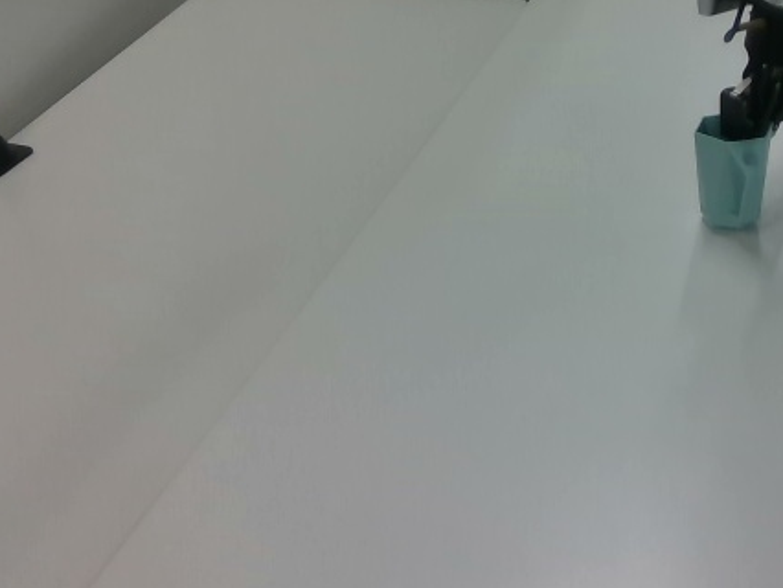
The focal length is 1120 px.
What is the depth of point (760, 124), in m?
1.176
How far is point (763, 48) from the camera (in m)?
1.120
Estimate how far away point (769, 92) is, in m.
1.154
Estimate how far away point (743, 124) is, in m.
1.172
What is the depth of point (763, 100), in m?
1.161
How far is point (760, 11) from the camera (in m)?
1.112
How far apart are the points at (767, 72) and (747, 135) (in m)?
0.084
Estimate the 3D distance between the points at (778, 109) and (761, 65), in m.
0.073
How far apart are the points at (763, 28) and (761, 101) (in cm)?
8.6
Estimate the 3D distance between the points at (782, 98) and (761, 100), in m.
0.029
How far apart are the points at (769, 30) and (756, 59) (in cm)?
3.4
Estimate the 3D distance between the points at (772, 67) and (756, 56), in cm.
2.3
